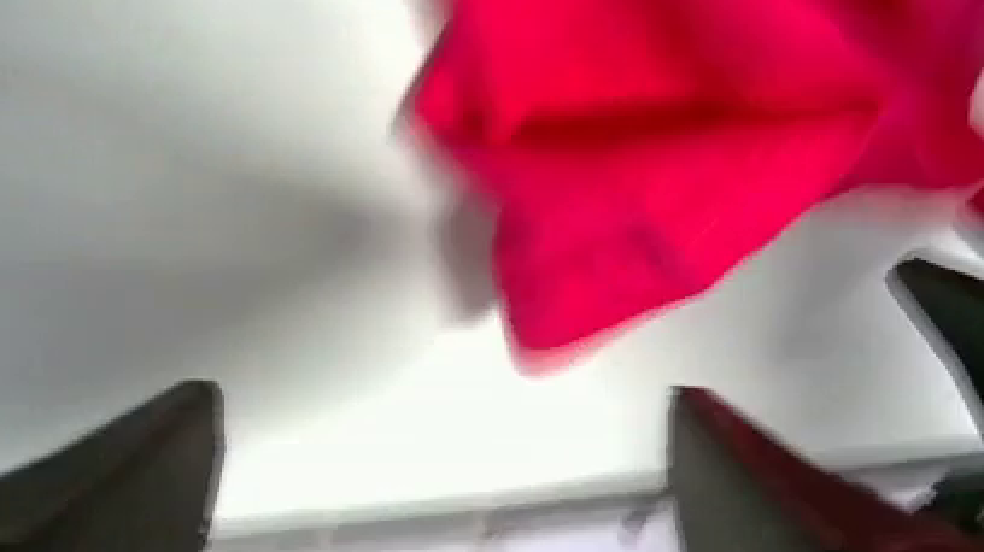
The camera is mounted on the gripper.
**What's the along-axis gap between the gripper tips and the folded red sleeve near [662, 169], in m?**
0.065 m

